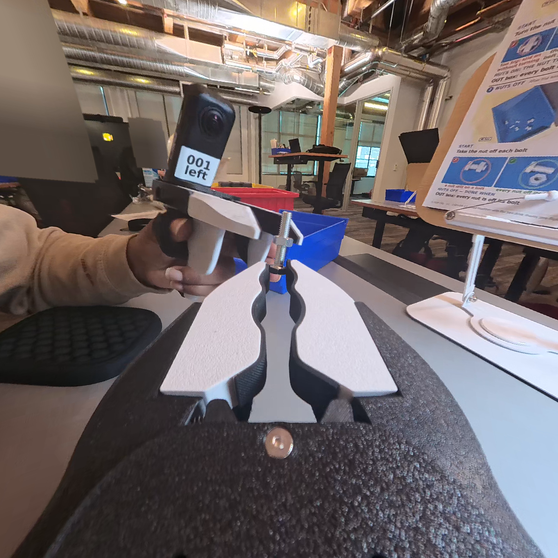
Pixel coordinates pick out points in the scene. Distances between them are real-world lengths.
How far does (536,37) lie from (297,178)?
4.79m

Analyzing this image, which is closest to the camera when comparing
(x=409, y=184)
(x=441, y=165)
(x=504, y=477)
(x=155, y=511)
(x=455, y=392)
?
(x=155, y=511)

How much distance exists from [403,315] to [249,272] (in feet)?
1.15

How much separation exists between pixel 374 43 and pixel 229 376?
5090mm

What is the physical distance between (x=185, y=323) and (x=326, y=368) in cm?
5.1

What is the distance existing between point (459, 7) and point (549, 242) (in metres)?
4.99

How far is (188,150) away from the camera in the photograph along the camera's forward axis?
21.8 centimetres

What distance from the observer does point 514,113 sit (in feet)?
0.94

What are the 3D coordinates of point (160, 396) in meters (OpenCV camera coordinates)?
(-0.032, 0.031, 0.062)

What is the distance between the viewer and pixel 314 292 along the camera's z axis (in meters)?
0.10

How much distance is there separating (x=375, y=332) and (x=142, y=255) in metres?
0.26

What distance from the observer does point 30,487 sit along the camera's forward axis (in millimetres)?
165

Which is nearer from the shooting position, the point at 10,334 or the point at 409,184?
the point at 10,334

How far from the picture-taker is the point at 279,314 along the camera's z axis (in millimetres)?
373

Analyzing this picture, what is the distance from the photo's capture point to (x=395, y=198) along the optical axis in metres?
2.33

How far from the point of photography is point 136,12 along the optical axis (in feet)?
12.78

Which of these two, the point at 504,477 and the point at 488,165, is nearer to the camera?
the point at 504,477

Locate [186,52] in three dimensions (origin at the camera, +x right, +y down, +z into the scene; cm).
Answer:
(-169.9, -414.1, 428.4)

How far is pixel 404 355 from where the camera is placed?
0.07 m

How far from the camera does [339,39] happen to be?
3308 millimetres

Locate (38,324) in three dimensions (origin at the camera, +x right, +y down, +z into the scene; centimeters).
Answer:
(-30.6, 5.8, 29.8)

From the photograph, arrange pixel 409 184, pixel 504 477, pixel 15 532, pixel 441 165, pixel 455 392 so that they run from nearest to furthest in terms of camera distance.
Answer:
1. pixel 15 532
2. pixel 504 477
3. pixel 455 392
4. pixel 441 165
5. pixel 409 184

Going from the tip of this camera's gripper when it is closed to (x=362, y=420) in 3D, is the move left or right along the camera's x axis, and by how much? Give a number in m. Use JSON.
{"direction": "right", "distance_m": 0.022}

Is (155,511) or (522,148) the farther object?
(522,148)

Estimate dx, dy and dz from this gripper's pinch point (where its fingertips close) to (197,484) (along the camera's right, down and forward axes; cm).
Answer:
(-1.5, 4.7, -10.0)

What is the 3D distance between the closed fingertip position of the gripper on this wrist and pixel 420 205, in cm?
34.1

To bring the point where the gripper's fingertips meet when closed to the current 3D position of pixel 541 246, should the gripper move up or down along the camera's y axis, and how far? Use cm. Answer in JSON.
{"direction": "up", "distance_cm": 2.7}
